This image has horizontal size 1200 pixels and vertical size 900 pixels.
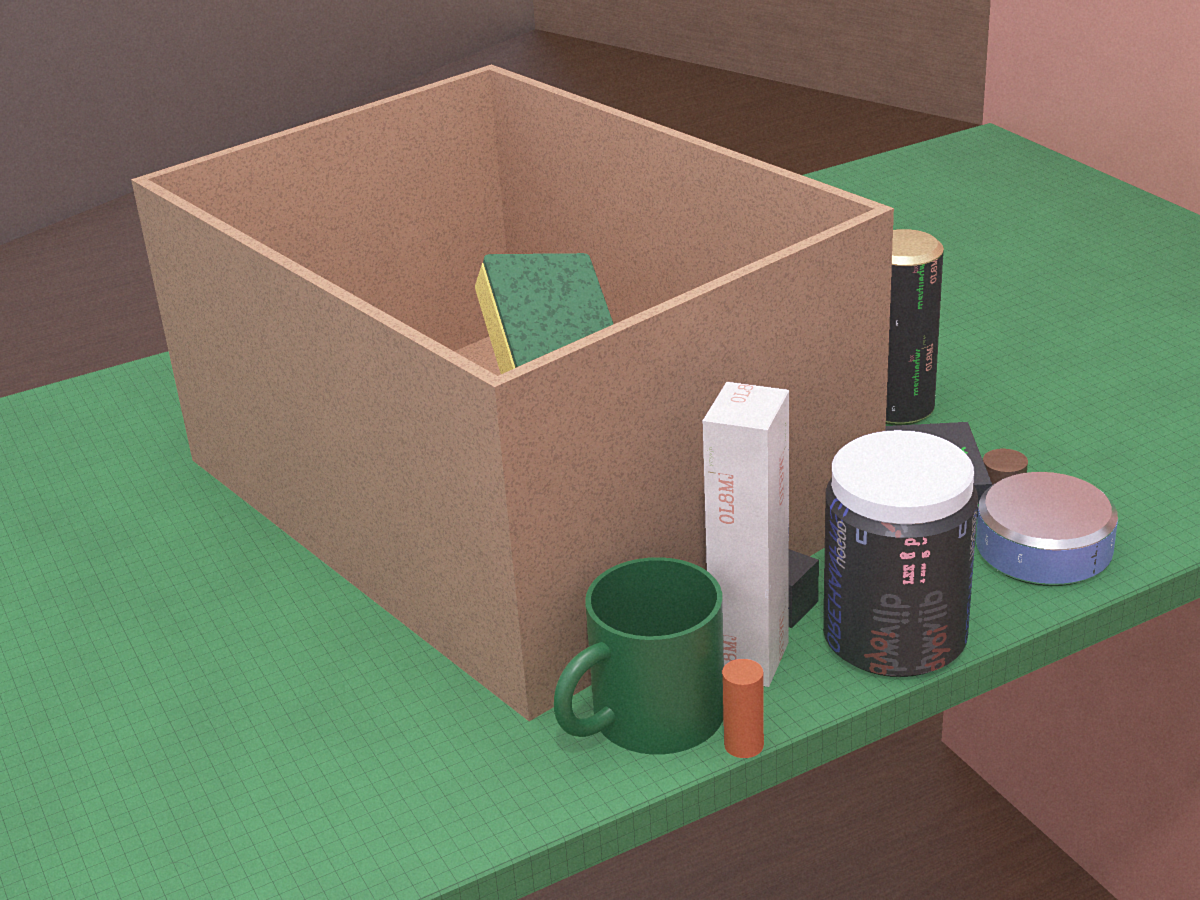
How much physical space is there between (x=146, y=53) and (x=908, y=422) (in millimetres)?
3032

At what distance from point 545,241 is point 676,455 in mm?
381

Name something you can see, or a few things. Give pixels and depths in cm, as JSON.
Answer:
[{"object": "jar", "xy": [899, 553], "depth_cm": 91.7}, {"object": "can", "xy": [1046, 528], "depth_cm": 102.7}]

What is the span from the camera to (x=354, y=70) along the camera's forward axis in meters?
4.307

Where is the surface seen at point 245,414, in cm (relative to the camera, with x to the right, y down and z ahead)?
(-23.6, -2.4, 110.9)

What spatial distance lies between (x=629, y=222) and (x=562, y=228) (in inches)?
3.32

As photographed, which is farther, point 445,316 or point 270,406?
point 445,316

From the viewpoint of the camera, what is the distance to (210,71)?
396.4 centimetres

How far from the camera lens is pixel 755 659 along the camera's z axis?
0.960m

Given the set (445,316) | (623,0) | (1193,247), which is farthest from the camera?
(623,0)

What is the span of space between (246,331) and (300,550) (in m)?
0.156

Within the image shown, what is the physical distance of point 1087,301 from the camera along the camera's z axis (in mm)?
1355

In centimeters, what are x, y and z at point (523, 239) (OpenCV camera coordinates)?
(-6.0, -16.5, 130.8)

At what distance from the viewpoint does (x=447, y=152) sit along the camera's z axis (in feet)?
4.130

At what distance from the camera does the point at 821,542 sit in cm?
107.9

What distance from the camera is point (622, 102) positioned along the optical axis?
4.223 meters

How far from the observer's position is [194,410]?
3.871 feet
